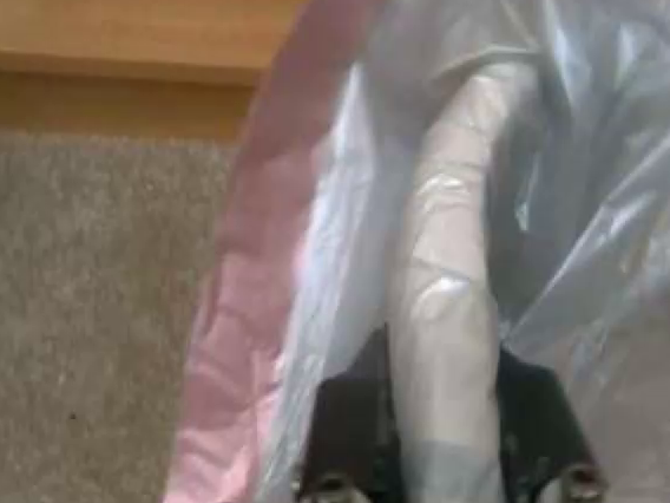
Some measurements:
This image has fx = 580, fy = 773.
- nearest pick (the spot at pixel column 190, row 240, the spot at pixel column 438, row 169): the spot at pixel column 438, row 169
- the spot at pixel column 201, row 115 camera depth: 456 millimetres
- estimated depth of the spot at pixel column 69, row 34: 423 millimetres
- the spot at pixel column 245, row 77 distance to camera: 425 millimetres
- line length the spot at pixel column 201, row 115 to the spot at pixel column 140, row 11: 66 millimetres
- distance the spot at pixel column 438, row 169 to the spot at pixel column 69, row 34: 371 millimetres
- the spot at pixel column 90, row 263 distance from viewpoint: 418 millimetres
